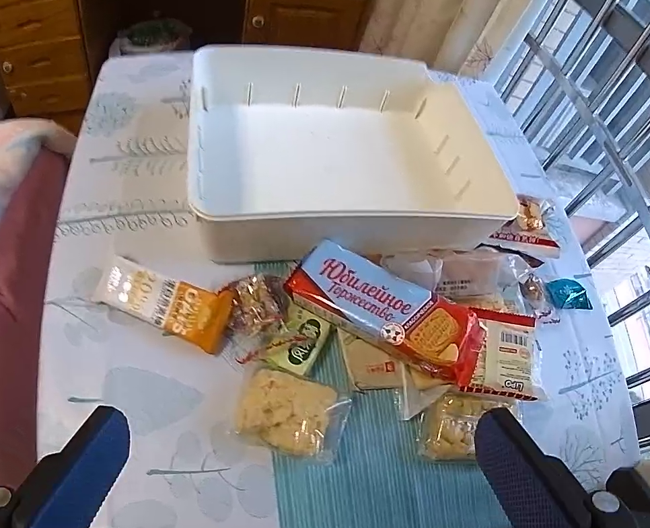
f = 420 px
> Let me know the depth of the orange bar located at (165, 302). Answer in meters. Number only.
0.322
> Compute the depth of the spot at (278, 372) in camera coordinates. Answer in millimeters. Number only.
315
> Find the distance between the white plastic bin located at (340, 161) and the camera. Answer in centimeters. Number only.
47.7
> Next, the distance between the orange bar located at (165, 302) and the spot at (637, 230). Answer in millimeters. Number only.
705
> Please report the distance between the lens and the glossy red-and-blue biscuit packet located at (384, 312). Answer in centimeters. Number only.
32.0
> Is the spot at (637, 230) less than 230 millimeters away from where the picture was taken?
No.
